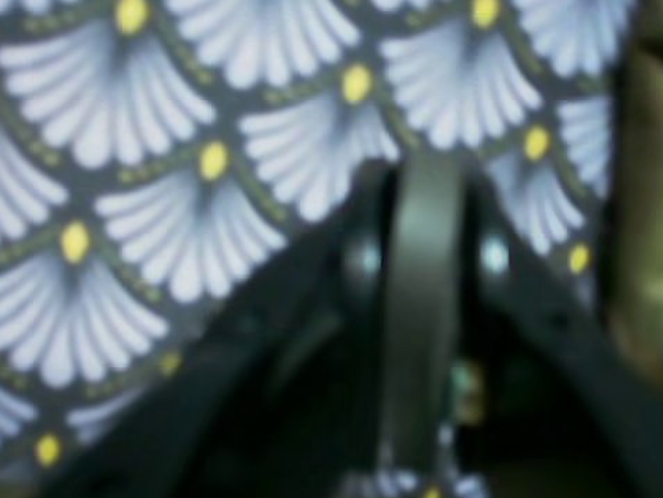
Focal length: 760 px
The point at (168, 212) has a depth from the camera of 13.7cm.
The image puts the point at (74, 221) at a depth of 13.5cm.
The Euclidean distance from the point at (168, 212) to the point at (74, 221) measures 1.6cm.
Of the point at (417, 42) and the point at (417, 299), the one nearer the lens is the point at (417, 299).
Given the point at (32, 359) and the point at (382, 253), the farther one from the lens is the point at (32, 359).
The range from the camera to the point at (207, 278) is 14.2cm.
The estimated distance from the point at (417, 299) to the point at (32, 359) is 7.7cm.
